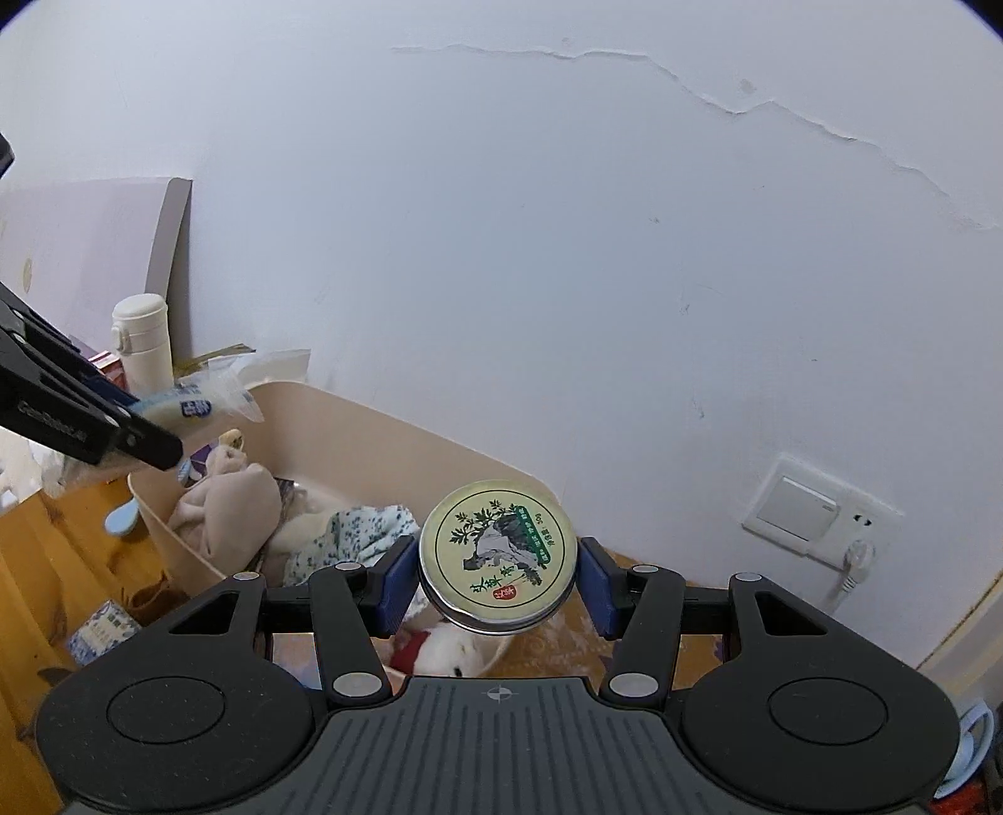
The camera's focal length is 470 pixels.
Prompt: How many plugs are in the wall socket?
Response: One

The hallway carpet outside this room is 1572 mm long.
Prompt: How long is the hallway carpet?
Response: 1572 mm

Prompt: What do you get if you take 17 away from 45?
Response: Taking 17 away from 45 leaves 28.

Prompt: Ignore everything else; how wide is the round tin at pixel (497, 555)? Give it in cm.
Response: 4.5

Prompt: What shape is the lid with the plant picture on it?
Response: The lid is round.

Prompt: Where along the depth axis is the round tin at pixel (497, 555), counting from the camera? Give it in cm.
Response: 13.1

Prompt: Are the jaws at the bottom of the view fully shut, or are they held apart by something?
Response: Held apart, gripping a tin

